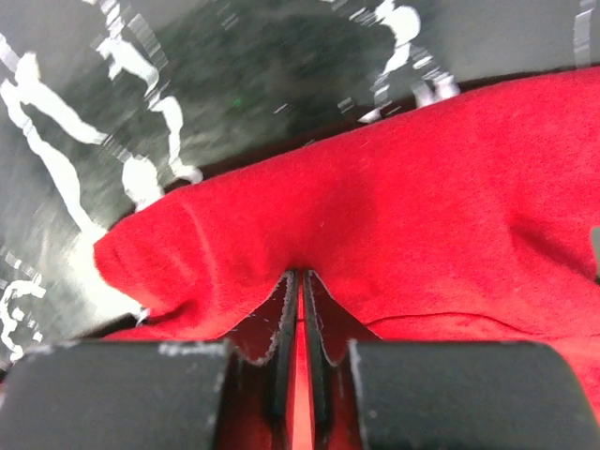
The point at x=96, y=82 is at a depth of 11.8 centimetres.
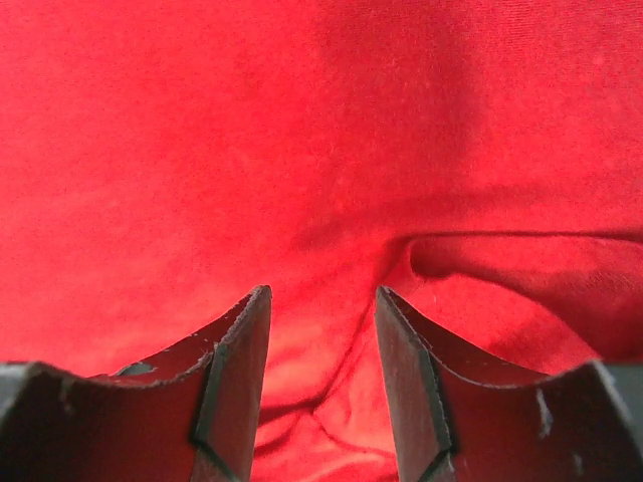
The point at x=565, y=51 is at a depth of 12.4 centimetres.
